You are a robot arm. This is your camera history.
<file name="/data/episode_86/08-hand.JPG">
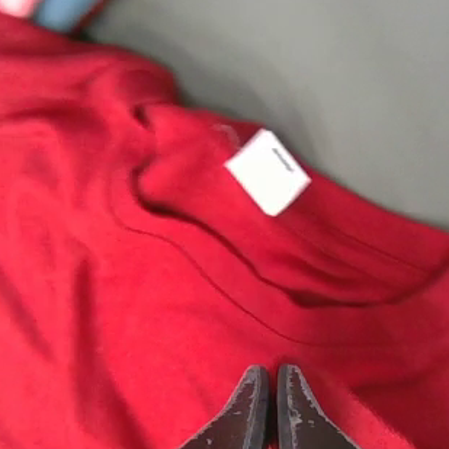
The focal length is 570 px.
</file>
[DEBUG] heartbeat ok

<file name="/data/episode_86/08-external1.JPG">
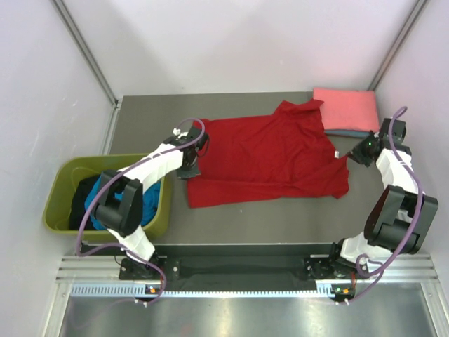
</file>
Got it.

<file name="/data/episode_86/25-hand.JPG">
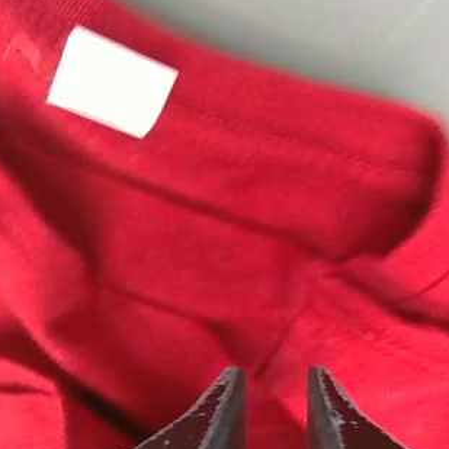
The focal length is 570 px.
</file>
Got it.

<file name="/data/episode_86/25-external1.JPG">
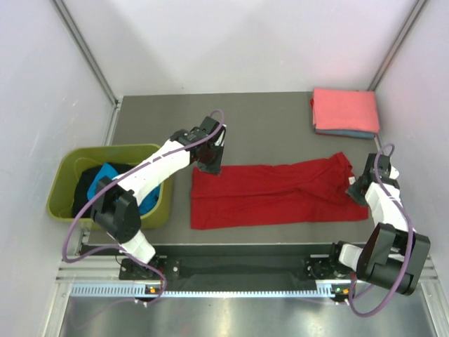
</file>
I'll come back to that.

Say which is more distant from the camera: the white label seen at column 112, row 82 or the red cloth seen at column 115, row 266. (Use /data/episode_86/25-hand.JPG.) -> red cloth
